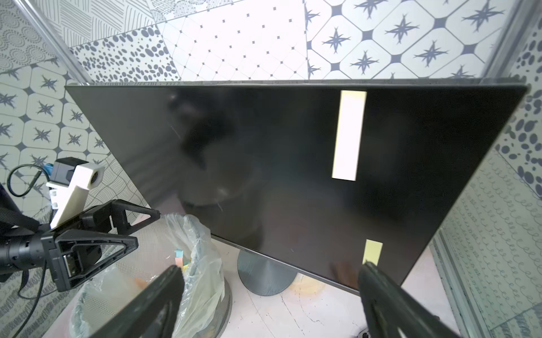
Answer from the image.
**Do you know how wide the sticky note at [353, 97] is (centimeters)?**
roughly 2.0 centimeters

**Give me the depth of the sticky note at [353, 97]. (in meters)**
Close to 0.164 meters.

